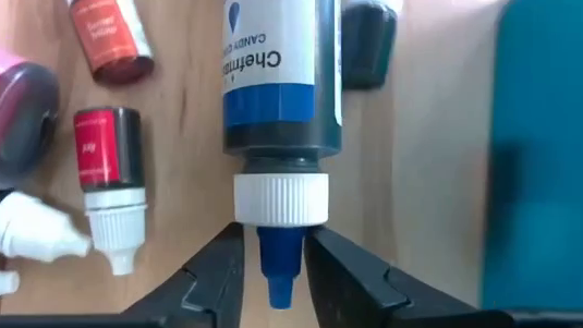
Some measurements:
### Sideways direction to move the gripper away from the cap at (33, 232)?
Right

### So, are my fingers currently left of the white-capped bottle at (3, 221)? Return a boolean.
False

### Considering only down and up in the image, which one brings the gripper closer to the white-capped bottle?
Up

